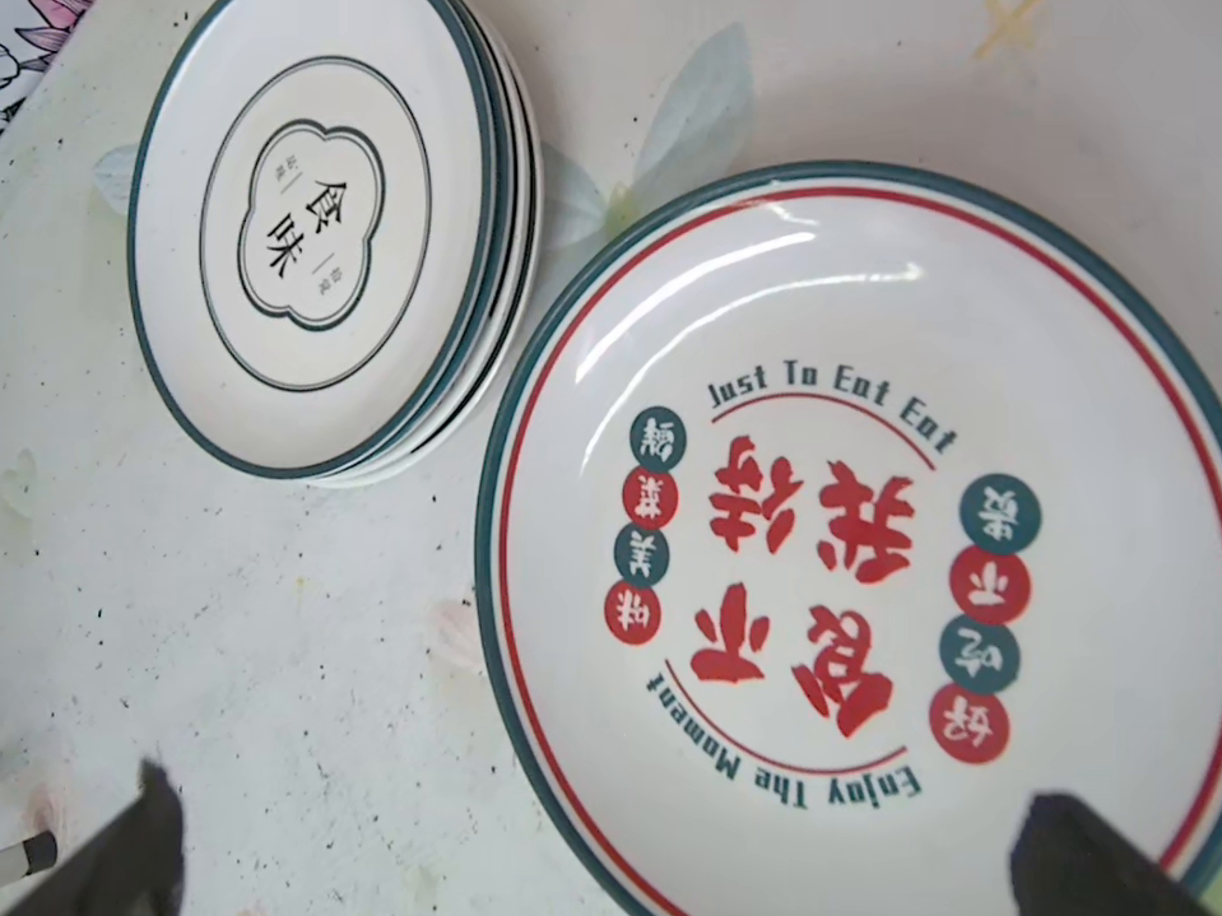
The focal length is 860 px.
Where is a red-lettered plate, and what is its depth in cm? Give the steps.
Position in the image: (858, 605)
Edges: (545, 807), (1198, 371)
Size in pixels = √((1198 − 545)² + (807 − 371)²) = 785 px
Real size ≈ 19.9 cm
Depth = focal length × real size / size in pixels = 860 × 19.9 / 785 = 21.8 cm
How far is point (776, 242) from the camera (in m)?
0.237
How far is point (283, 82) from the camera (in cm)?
33.2
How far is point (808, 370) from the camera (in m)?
0.240
